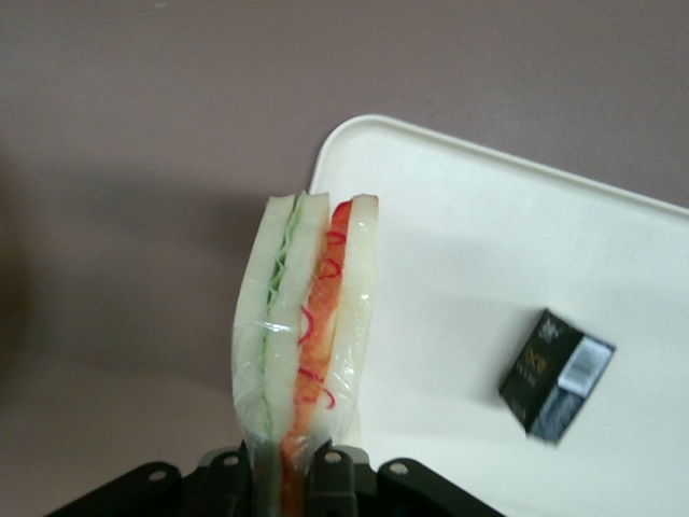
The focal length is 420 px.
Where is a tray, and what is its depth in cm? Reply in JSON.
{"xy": [474, 259], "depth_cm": 29.1}
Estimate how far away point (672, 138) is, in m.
0.277
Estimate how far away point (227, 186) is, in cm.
28.6
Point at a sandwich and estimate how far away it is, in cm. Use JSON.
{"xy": [307, 323], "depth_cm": 13.6}
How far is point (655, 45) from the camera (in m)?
0.267
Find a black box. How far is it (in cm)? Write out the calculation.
Pixel: (554, 374)
Opposite edges: (522, 427), (580, 331)
Span in the image = √((580 - 522)² + (427 - 331)²) = 112 px
Actual span ≈ 7.0 cm
Distance = focal length × actual span / span in the image = 420 × 7.0 / 112 = 26.2 cm
